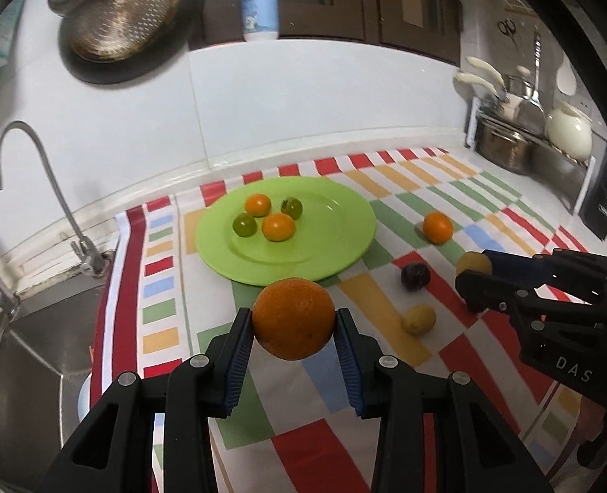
Operator: How far does the camera sit from the surface at (x=461, y=197)? Answer in millimetres. Leave out the unit.
Robot: 369
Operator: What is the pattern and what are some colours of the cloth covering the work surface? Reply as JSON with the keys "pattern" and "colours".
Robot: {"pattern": "striped blocks", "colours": ["red", "white", "green", "yellow", "blue"]}
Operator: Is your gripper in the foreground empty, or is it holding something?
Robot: It is holding a round orange fruit between its two fingers.
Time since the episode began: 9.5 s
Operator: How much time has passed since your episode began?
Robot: 9.5 seconds have passed since the episode began.
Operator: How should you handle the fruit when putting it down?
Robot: Keep a gentle but steady grip, lower it until it is supported, and open the fingers slowly so it doesn't get bruised or roll away.
